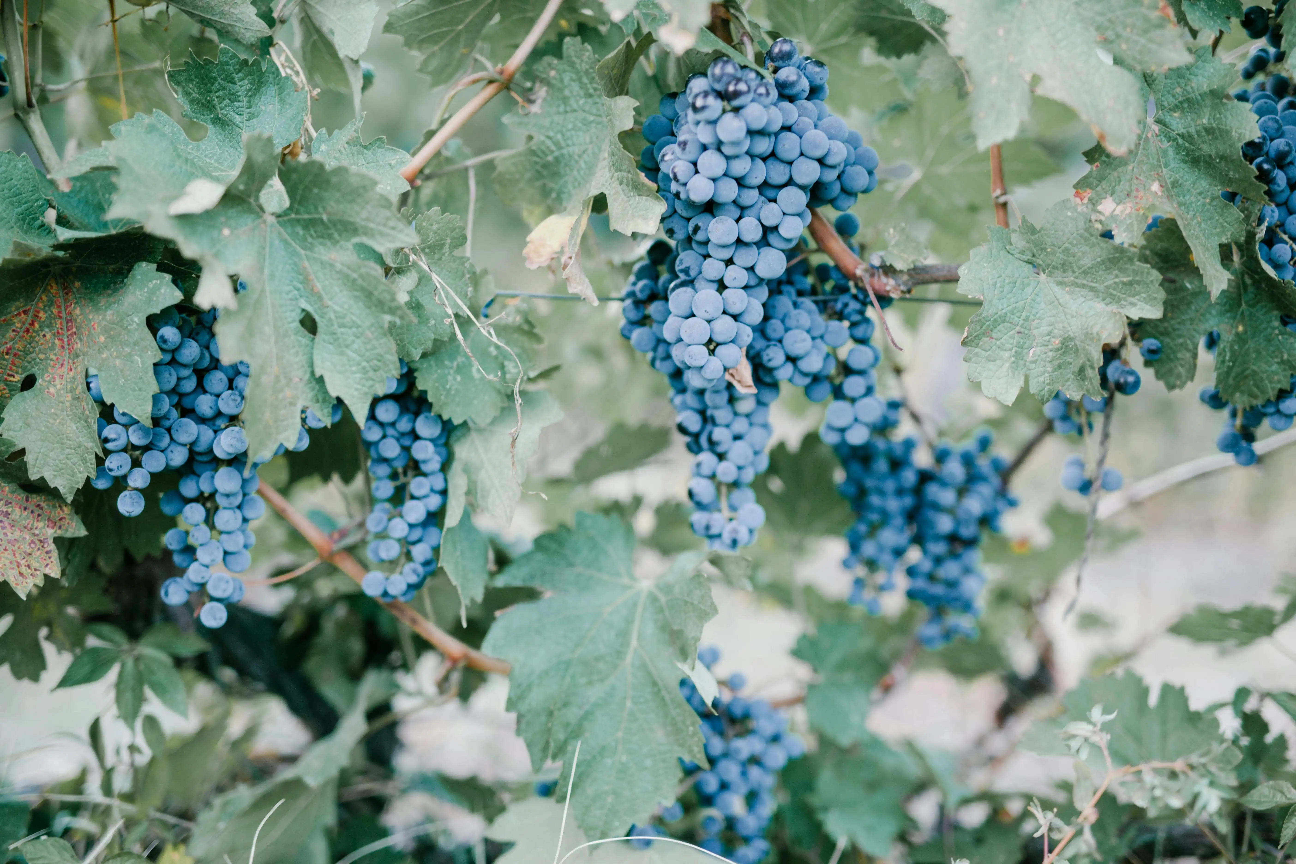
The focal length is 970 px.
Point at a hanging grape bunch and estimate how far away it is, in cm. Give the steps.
Position in the image: (193, 459)
Edge pixels: (172, 306), (211, 625)
Apparent span = √((211 - 172)² + (625 - 306)²) = 321 px
Physical span ≈ 13.6 cm
Distance = focal length · physical span / apparent span = 970 · 13.6 / 321 = 41.1 cm
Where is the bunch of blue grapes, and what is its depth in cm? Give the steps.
Position in the image: (743, 197)
Edge pixels: (688, 384), (789, 42)
Apparent span = √((789 - 688)² + (384 - 42)²) = 357 px
Physical span ≈ 14.9 cm
Distance = focal length · physical span / apparent span = 970 · 14.9 / 357 = 40.5 cm
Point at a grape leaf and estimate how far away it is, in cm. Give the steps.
Position in the image: (604, 669)
Edge pixels: (583, 513), (625, 829)
Apparent span = √((625 - 583)² + (829 - 513)²) = 319 px
Physical span ≈ 15.5 cm
Distance = focal length · physical span / apparent span = 970 · 15.5 / 319 = 47.1 cm
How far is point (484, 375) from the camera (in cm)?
43.9
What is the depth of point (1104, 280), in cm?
41.3
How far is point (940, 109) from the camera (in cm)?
60.4
